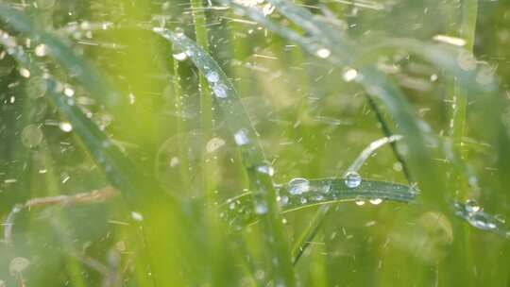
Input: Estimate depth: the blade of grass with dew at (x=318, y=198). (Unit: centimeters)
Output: I'd estimate 23.1 centimeters.
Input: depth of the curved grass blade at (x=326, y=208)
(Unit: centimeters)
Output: Roughly 24.7 centimeters.
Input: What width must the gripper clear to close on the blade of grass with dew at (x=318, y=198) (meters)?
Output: About 0.005 meters across.
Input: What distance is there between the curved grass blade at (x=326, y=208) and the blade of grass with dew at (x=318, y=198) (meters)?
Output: Best guess: 0.017 meters.
